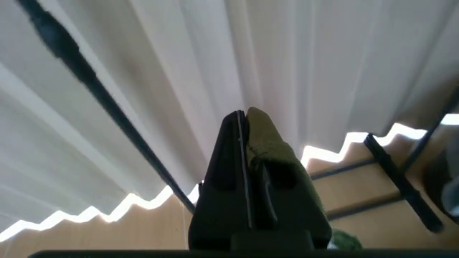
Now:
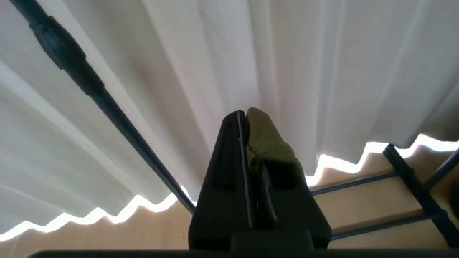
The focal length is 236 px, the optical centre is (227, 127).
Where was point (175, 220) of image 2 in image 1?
[168, 216]
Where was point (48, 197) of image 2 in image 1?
[41, 197]
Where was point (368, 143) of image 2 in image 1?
[348, 134]
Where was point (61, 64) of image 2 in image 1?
[57, 52]
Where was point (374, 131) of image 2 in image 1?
[352, 121]
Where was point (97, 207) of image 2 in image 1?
[91, 206]
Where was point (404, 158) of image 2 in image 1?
[382, 145]
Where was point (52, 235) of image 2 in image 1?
[47, 233]
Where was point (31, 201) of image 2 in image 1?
[24, 201]
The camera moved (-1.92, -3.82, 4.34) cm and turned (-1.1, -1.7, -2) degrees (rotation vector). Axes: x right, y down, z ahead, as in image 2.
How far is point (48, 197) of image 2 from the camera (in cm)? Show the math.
Match in image 1: (41, 197)
Lens distortion: small
With the camera's turn undone = (41, 197) rotated by (1.1, 1.7, 2) degrees = (51, 184)
Parallax in y = 184 - 197 = -13 px
Pixels from centre = 184 - 127 = 57 px
Depth = (focal length * move down - pixels from centre * move ahead) / parallax = (236 * (-3.82) - 57 * 4.34) / (-13) = (-901.52 - 247.38) / (-13) = -1148.9 / (-13) = 88.4 cm
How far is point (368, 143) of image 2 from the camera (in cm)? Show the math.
Match in image 1: (348, 134)
Lens distortion: small
With the camera's turn undone = (348, 134) rotated by (1.1, 1.7, 2) degrees = (357, 134)
Parallax in x = 357 - 368 = -11 px
Pixels from centre = 357 - 227 = 130 px
Depth = (focal length * move right - pixels from centre * move ahead) / parallax = (236 * (-1.92) - 130 * 4.34) / (-11) = (-453.12 - 564.2) / (-11) = -1017.32 / (-11) = 92.5 cm
